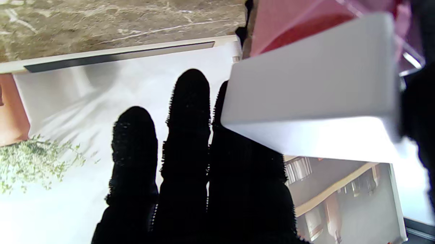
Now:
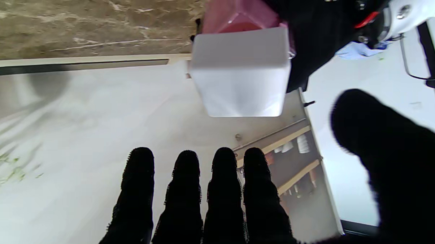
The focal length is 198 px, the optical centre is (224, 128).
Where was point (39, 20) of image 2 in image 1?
[82, 15]
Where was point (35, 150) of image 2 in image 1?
[93, 138]
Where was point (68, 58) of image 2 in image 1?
[115, 49]
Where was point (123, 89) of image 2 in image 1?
[169, 77]
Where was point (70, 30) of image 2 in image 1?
[112, 22]
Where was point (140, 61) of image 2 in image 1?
[186, 46]
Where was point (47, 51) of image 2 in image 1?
[96, 44]
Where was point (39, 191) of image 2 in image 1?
[98, 175]
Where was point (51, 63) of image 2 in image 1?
[102, 55]
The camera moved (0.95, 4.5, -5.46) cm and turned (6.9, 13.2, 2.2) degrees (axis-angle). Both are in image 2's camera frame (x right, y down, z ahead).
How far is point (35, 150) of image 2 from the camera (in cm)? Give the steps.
Same point in image 1: (93, 138)
Lens distortion: small
Corrected for the turn = (93, 138) rotated by (-6.9, -13.2, -2.2) degrees = (12, 174)
Shift in y = 174 - 150 = 24 px
Pixels from centre = 174 - 128 = 46 px
Depth = (focal length * move down - pixels from centre * move ahead) / shift = (198 * 4.5 - 46 * (-5.46)) / 24 = (891 - (-251.16)) / 24 = 1142.16 / 24 = 47.6 cm
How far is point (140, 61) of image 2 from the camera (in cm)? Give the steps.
Same point in image 1: (186, 46)
Lens distortion: small
Corrected for the turn = (186, 46) rotated by (-6.9, -13.2, -2.2) degrees = (135, 70)
Shift in y = 70 - 61 = 9 px, too small to triangulate
Depth by eye ~ 61.0 cm
